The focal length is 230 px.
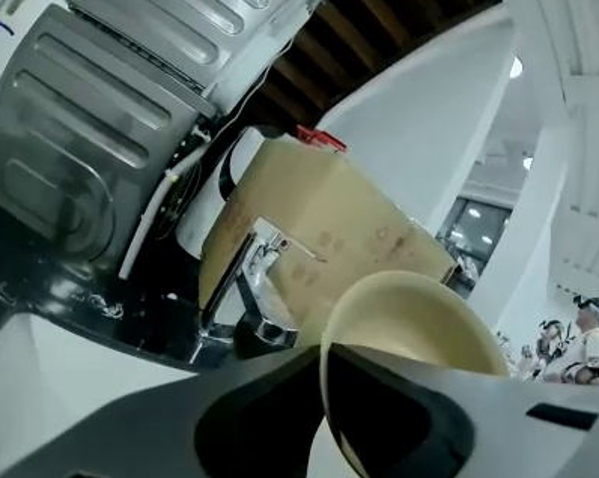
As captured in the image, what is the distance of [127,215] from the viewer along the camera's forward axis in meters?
0.462

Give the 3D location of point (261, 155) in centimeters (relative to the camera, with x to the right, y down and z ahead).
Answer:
(-11.5, -24.2, 63.8)

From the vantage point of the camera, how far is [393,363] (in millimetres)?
81

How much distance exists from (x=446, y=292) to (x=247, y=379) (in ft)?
0.417

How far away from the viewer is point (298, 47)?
4.372ft

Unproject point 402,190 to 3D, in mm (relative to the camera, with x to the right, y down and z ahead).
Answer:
(456, -218, 929)

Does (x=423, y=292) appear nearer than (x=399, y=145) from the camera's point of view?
Yes

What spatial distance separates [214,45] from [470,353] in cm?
64.5

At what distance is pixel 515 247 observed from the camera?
105.5 cm

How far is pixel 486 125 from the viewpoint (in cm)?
73.1

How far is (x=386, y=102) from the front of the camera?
4.445 feet

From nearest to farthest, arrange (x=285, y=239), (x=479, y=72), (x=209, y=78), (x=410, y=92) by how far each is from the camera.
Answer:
(x=285, y=239), (x=209, y=78), (x=479, y=72), (x=410, y=92)

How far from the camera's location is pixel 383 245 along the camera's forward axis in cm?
43.4

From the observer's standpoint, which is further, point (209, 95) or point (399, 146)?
point (399, 146)

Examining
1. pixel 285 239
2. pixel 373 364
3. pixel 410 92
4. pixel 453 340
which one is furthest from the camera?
pixel 410 92

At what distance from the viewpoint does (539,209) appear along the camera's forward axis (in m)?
0.978

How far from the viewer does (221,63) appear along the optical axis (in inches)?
16.37

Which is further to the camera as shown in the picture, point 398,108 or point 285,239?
point 398,108

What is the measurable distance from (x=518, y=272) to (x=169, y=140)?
1.731 m

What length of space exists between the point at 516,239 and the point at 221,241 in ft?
5.373

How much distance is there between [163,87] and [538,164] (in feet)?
6.836

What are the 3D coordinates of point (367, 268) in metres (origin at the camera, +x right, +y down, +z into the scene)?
(0.138, 0.061, 0.447)

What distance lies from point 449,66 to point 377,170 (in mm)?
841
